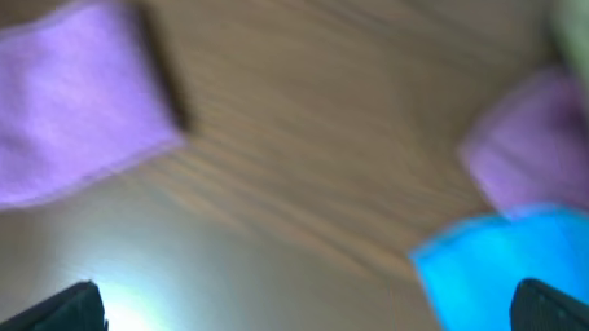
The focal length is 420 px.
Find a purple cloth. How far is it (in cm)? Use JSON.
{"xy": [61, 117], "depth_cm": 31.5}
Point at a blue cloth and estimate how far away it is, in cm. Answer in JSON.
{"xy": [550, 245], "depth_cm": 33.0}
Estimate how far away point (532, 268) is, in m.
0.334
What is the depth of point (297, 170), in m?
0.356
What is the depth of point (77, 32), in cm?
32.0
